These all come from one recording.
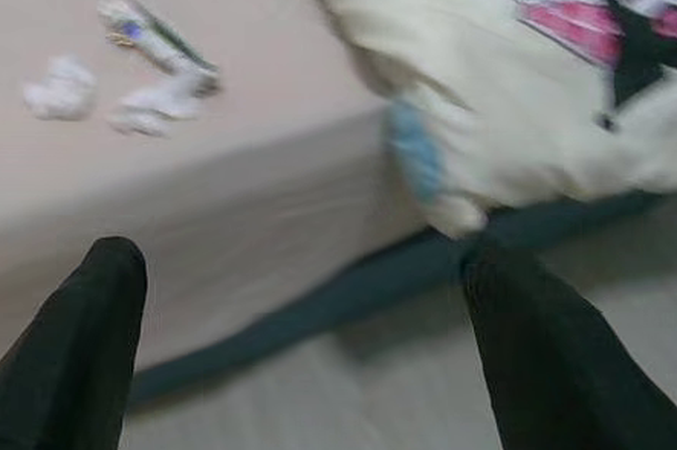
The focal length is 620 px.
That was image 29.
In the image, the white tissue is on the left.
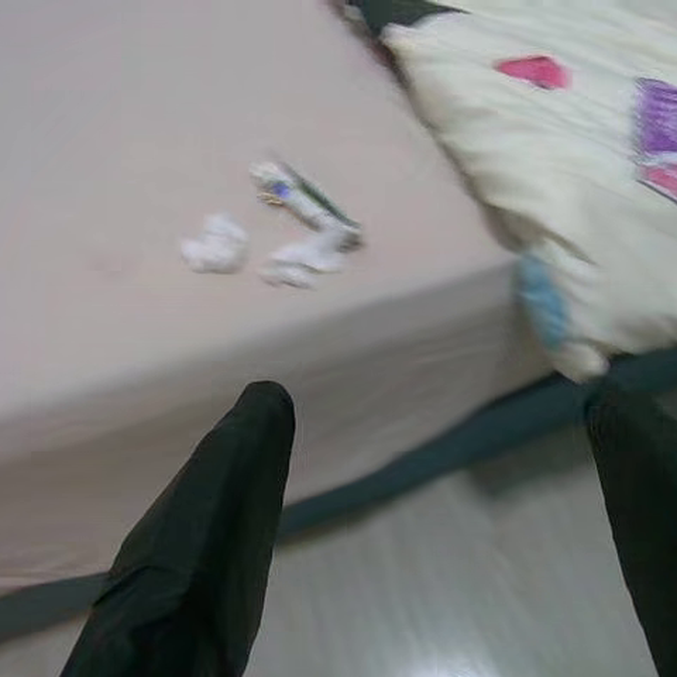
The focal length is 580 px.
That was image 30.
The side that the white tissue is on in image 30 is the left.
